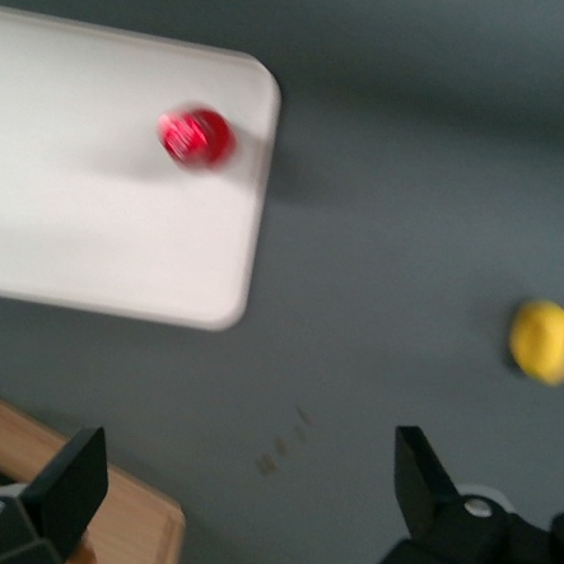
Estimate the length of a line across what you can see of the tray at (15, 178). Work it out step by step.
Real span ≈ 27.6 cm
Edges: (28, 300), (76, 23)
Span in the image = sqrt((76 - 28)^2 + (300 - 23)^2) = 281 px
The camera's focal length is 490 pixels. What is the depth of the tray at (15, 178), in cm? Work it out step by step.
Depth = focal length * real span / span in the image = 490 * 27.6 / 281 = 48.1 cm
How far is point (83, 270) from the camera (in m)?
0.50
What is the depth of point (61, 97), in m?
0.47
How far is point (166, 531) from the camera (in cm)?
51.8
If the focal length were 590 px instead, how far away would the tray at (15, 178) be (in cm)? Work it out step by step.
Depth = focal length * real span / span in the image = 590 * 27.6 / 281 = 58.0 cm
